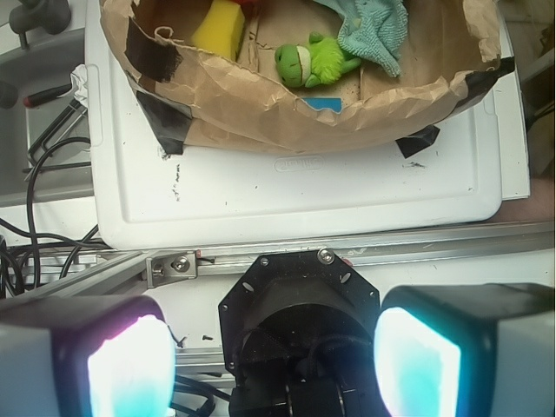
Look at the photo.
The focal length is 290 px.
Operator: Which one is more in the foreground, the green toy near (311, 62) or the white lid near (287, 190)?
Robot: the green toy
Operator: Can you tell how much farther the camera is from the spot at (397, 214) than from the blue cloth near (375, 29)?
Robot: 52 mm
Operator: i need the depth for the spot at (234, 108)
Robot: 171 mm
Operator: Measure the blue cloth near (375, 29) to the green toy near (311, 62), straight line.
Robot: 62 mm
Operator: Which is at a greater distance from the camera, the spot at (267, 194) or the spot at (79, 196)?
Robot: the spot at (79, 196)
